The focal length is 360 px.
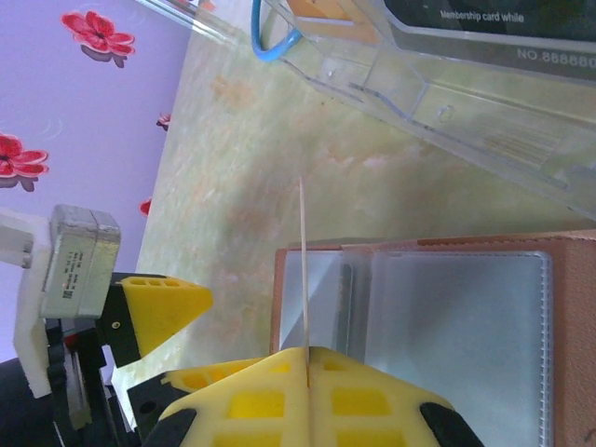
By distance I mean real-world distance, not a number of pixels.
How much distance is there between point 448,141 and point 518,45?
5.4 cm

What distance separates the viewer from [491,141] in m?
0.128

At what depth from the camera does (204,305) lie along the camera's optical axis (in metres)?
0.274

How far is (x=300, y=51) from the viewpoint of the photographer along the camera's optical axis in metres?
0.273

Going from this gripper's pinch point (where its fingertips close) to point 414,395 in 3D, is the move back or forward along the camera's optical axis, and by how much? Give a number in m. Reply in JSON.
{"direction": "back", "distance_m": 0.027}

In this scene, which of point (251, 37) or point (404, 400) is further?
point (251, 37)

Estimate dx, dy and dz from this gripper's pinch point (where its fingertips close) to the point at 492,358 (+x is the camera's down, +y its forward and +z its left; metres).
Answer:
(0.004, 0.014, -0.055)

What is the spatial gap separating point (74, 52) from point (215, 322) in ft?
2.027

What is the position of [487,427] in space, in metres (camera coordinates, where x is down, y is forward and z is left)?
(0.059, 0.103, -0.054)

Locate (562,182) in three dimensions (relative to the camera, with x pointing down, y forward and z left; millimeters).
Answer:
(-12, 106, -77)

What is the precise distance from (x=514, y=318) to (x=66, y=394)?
0.578ft

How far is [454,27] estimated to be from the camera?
10.6 cm

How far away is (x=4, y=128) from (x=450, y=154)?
0.700 m

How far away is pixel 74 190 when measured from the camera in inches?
24.50

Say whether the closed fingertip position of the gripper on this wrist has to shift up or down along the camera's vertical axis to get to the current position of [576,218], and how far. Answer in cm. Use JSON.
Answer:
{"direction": "up", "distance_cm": 3.8}

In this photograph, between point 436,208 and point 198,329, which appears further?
point 198,329

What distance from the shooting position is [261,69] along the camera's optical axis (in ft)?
1.090

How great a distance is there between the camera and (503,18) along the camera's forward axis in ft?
0.298

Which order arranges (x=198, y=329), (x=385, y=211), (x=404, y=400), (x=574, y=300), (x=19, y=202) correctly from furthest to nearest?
(x=19, y=202)
(x=198, y=329)
(x=385, y=211)
(x=574, y=300)
(x=404, y=400)

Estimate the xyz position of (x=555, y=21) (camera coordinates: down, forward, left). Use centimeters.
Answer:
(-4.5, 8.0, -5.7)

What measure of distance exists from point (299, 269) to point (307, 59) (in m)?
0.159

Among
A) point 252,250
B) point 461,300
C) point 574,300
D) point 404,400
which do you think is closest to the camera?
point 404,400

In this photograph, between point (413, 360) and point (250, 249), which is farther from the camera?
point (250, 249)

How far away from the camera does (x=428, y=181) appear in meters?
0.147

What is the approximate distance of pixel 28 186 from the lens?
587 millimetres

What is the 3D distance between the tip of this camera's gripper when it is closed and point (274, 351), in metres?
0.116

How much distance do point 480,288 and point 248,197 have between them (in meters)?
0.205
